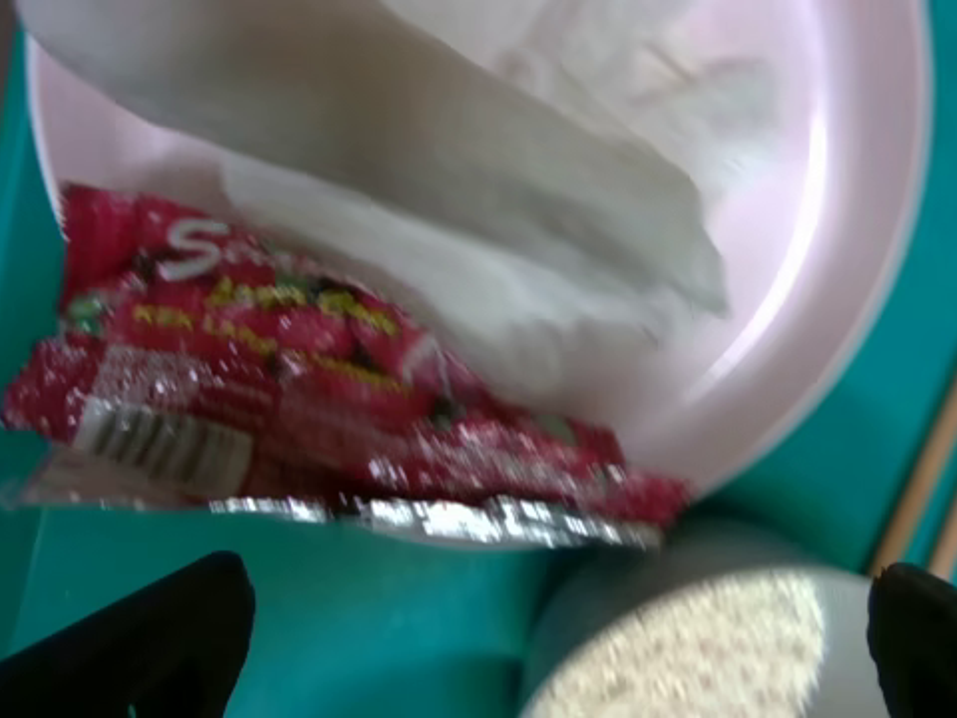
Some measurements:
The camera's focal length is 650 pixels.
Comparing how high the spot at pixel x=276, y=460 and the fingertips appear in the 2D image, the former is higher.
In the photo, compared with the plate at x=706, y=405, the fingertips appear lower.
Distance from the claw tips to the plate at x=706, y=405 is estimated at 8.9 centimetres.
